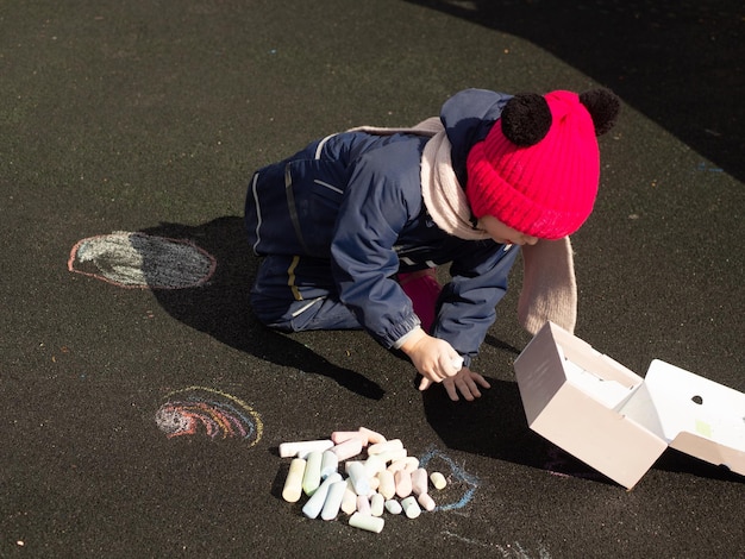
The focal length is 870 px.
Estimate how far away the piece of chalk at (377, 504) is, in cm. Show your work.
Endpoints: (377, 493), (377, 516)
Physical span ≈ 6.3 cm
Apparent span = 516 - 493 = 23 px
Distance from the camera = focal length × physical span / apparent span = 870 × 6.3 / 23 = 238.3 cm
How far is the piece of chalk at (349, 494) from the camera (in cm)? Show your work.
Endpoints: (348, 479), (345, 513)
Physical span ≈ 9.2 cm
Apparent span = √((348 - 345)² + (513 - 479)²) = 34 px
Distance from the camera = focal length × physical span / apparent span = 870 × 9.2 / 34 = 235.4 cm
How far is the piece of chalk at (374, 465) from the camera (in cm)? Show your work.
Endpoints: (366, 472), (384, 458)
Physical span ≈ 6.3 cm
Apparent span = √((384 - 366)² + (472 - 458)²) = 23 px
Distance from the camera = focal length × physical span / apparent span = 870 × 6.3 / 23 = 238.3 cm
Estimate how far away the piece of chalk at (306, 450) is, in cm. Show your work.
Endpoints: (278, 450), (333, 446)
Physical span ≈ 15.4 cm
Apparent span = √((333 - 278)² + (450 - 446)²) = 55 px
Distance from the camera = focal length × physical span / apparent span = 870 × 15.4 / 55 = 243.6 cm
